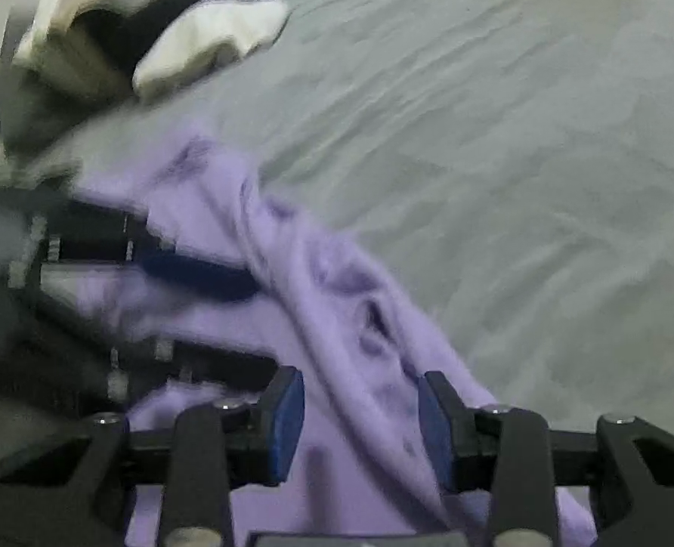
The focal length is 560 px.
Give the 3D distance separating pixel [205, 197] and pixel [651, 397]. A rough figure will do. Tell me briefly.
=> As the crow flies, pixel [205, 197] to pixel [651, 397] is 25 cm.
Depth of pixel [425, 122] from the viewer? A rough figure will do. Tell me briefly.
=> The estimated depth of pixel [425, 122] from the camera is 30 cm.
Depth check: which is nearer the camera, pixel [330, 26] or pixel [651, 397]? Tell me briefly.
=> Out of pixel [330, 26] and pixel [651, 397], closest to the camera is pixel [651, 397].
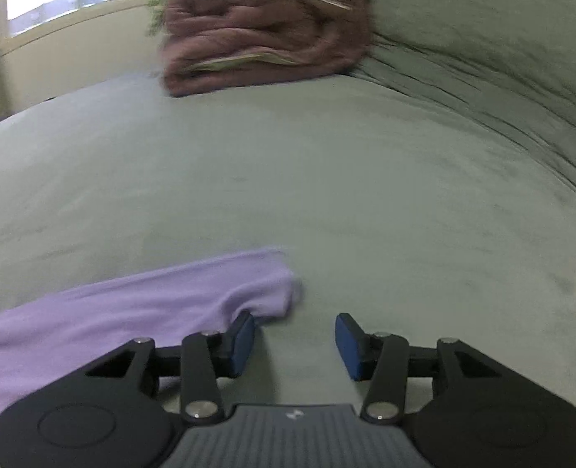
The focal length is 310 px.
Give the 3D distance separating pixel [383, 210] and pixel [340, 282]. A rough figure will do. Tell me briefly.
=> As the crow flies, pixel [383, 210] to pixel [340, 282] is 8 cm.
Depth of pixel [506, 460] from the viewer? A rough figure will do. Tell me briefly.
=> The estimated depth of pixel [506, 460] from the camera is 3 cm.
Depth check: which is nearer the camera, pixel [470, 133] or pixel [191, 124]? Tell me briefly.
=> Out of pixel [470, 133] and pixel [191, 124], closest to the camera is pixel [470, 133].
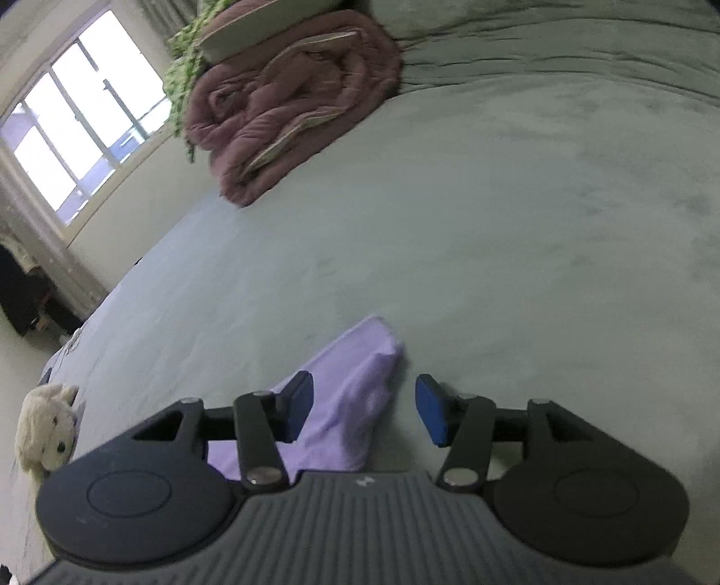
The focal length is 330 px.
Give the 3D distance separating pixel [597, 374] and pixel [450, 69]. A rough figure will do. Tell me briefly.
=> As the crow flies, pixel [597, 374] to pixel [450, 69] is 58 cm.
Depth of pixel [501, 346] from the viewer? A rough figure will do. Tell me briefly.
=> The estimated depth of pixel [501, 346] from the camera is 15 cm.
Depth check: which is nearer the camera, pixel [450, 69] or pixel [597, 374]? Tell me briefly.
=> Out of pixel [450, 69] and pixel [597, 374], closest to the camera is pixel [597, 374].
